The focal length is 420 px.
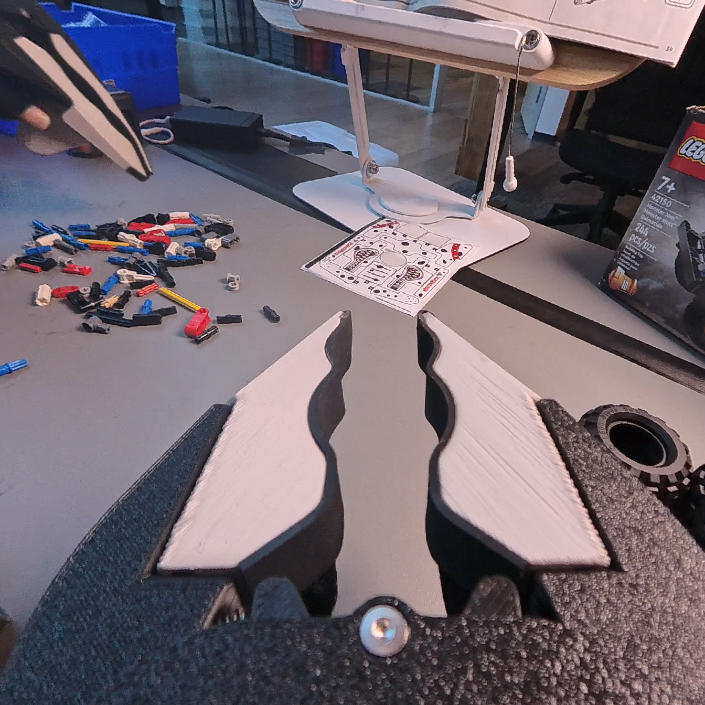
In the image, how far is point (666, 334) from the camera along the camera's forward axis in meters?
0.310

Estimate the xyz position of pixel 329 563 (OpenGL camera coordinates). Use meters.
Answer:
(-0.004, -0.039, -0.077)

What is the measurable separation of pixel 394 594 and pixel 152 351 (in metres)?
0.200

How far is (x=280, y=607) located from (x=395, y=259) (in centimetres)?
33.3

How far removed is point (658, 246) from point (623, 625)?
1.109ft

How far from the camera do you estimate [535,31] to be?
0.885 feet

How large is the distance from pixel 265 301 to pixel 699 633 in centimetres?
29.8

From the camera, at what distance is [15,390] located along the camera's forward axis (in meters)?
0.245

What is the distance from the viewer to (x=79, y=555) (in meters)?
0.067

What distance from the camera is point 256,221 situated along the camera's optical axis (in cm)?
41.5

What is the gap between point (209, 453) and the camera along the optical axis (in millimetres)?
84

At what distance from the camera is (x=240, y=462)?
0.267 feet

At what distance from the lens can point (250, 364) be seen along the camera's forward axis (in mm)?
268

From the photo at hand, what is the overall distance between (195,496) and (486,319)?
0.277 m

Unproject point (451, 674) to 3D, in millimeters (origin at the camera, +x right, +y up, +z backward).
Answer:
(11, -37, -46)

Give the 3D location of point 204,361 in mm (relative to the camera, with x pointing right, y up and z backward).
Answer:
(-89, -6, -269)

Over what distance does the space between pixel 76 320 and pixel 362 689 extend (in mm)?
311

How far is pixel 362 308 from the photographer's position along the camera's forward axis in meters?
0.318
